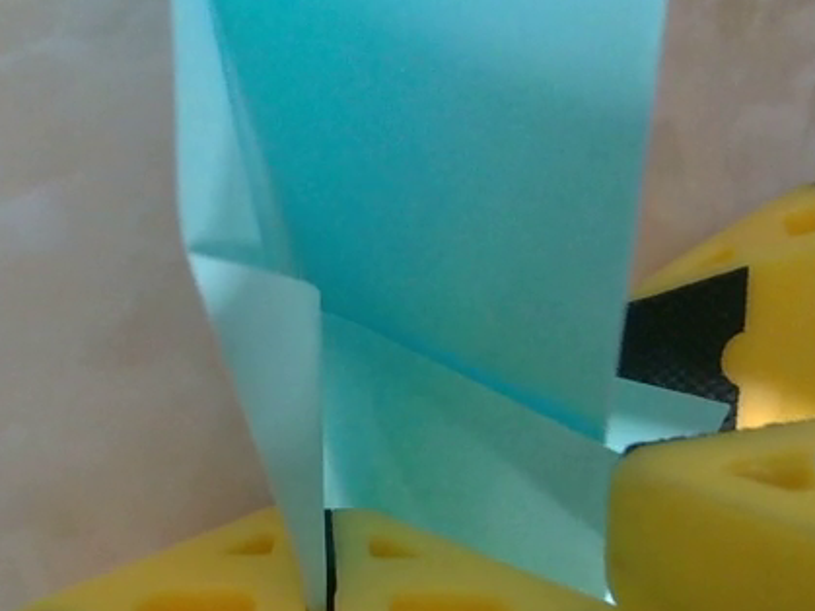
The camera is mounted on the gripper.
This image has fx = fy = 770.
The off-center distance of the teal-blue paper sheet near (428, 84) from the gripper centerline is 13 millimeters right.
In the end effector frame, the vertical misalignment between the approach axis and the teal-blue paper sheet near (428, 84) is 51 millimeters up.
